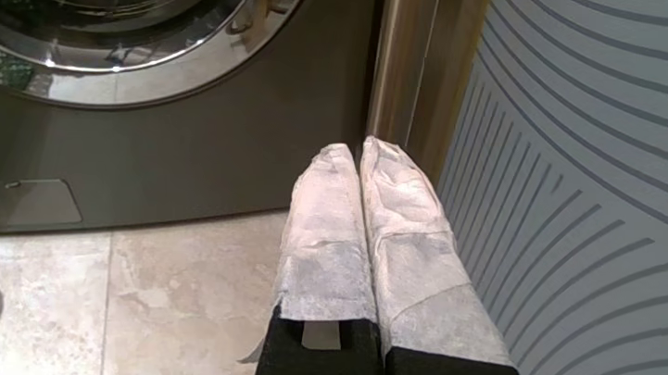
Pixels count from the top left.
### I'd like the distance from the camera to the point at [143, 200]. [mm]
966 millimeters.

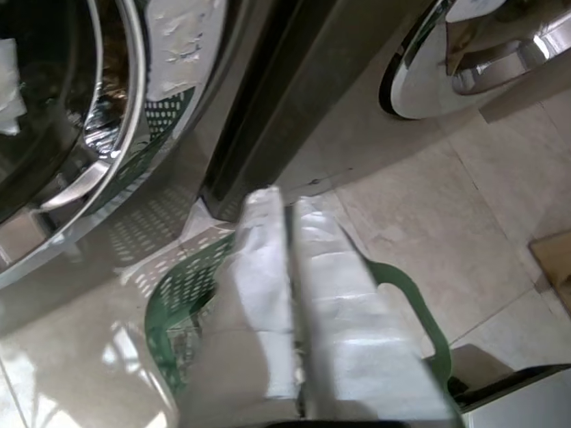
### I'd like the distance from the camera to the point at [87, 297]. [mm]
724 millimeters.

